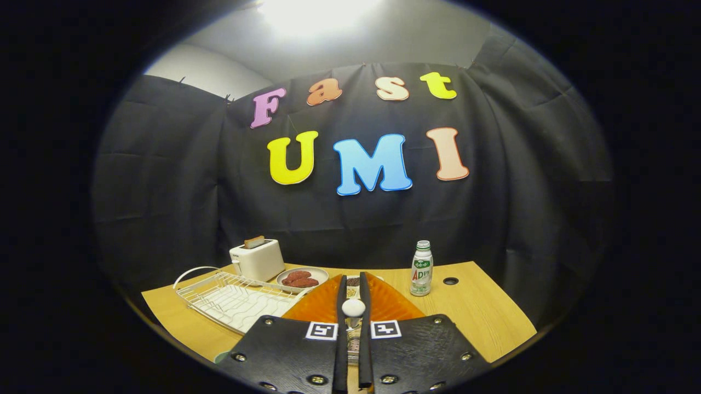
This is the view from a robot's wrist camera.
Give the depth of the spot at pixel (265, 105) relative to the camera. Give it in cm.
The spot at pixel (265, 105) sits about 85.9 centimetres away.
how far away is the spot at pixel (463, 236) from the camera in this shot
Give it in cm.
I'd estimate 71.5 centimetres.
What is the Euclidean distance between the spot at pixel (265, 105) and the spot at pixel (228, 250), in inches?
43.5 inches
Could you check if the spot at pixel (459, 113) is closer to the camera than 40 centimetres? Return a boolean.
False
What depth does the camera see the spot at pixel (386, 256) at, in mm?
That's 788 millimetres.
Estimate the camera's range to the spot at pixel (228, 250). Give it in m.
Maybe 0.938 metres.
